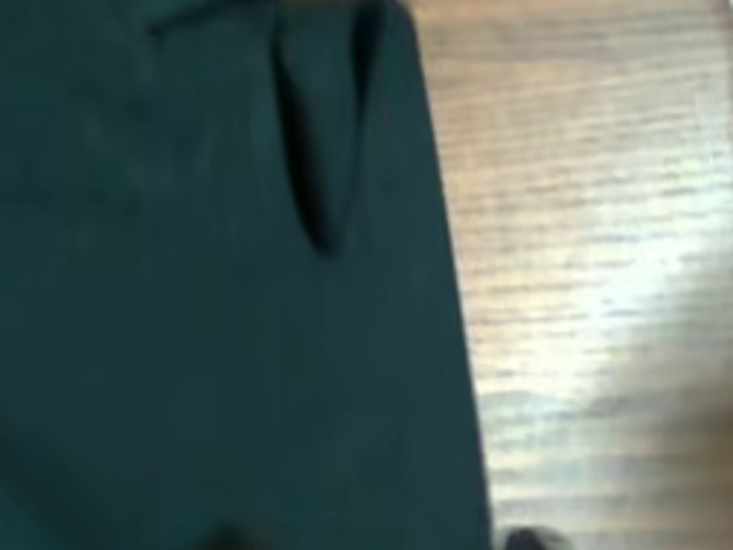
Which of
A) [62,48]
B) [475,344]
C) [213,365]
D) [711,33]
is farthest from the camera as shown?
[62,48]

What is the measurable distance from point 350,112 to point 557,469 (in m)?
0.10

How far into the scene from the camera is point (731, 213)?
0.710 ft

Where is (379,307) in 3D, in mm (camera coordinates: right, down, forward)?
(4, 8, 247)

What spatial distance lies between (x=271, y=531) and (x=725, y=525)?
4.48 inches

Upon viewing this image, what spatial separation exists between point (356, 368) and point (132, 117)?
100 mm

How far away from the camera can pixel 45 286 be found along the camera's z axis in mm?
285

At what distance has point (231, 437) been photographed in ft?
0.85

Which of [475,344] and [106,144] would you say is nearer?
[475,344]

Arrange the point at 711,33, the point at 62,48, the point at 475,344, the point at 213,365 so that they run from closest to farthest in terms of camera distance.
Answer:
the point at 711,33, the point at 475,344, the point at 213,365, the point at 62,48

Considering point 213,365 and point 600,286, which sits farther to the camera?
point 213,365

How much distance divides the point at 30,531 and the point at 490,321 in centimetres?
15.1

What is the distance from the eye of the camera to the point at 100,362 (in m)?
0.28

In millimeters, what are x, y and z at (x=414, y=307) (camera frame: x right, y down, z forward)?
(12, 8, 243)

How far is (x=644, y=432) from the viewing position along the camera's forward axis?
0.733ft

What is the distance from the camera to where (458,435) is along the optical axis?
0.24m

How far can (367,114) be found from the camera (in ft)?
0.81

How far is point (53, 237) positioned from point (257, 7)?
0.09m

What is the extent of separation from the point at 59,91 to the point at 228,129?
2.40 inches

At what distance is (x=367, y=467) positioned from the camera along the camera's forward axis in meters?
0.25

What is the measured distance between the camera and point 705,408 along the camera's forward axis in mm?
219

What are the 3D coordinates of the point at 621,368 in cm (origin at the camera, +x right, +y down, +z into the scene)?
(6.1, 2.2, 22.6)
